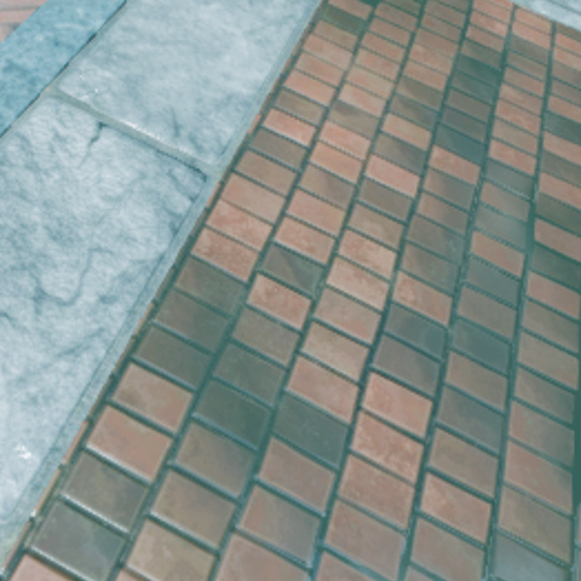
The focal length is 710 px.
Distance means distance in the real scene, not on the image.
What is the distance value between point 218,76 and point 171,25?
1.00 ft

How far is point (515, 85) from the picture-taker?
3.13 m

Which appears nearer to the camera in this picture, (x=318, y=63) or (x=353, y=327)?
(x=353, y=327)

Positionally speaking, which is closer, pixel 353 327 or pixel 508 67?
pixel 353 327

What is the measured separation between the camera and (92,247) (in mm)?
1941

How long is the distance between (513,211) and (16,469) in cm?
189

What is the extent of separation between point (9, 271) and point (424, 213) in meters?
1.39

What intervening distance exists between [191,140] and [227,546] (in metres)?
1.23

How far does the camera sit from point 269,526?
1765 mm

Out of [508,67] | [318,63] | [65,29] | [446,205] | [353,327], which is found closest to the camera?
[353,327]

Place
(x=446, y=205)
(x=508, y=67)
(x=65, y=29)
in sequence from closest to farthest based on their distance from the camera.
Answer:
(x=65, y=29) < (x=446, y=205) < (x=508, y=67)

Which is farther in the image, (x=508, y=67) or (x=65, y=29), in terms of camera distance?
(x=508, y=67)

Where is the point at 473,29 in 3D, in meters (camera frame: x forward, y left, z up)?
(3.26, -0.80, 1.18)

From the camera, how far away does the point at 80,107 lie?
86.4 inches

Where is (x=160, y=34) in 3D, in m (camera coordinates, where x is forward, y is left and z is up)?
(2.52, 0.48, 0.96)

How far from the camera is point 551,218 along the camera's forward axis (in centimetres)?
272

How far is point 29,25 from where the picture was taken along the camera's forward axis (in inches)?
90.3

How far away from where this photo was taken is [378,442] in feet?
6.52

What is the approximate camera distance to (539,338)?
240cm

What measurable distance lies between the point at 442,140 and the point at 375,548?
1534 millimetres

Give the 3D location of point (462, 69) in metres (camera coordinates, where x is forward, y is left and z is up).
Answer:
(3.07, -0.70, 0.94)

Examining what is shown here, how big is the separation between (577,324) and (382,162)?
0.78 meters

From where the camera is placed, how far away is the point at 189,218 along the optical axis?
2119mm
